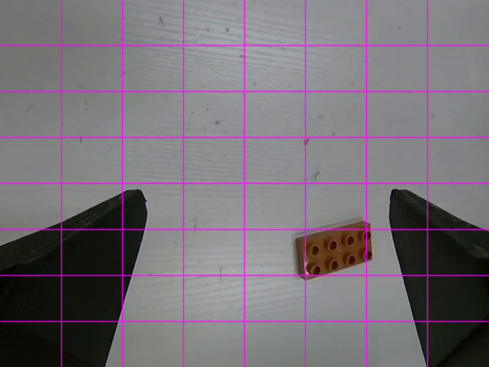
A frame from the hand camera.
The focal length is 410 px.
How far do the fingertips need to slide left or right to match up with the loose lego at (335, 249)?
It's 4.9 cm to the right.
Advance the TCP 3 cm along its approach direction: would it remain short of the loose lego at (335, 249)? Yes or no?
Yes.
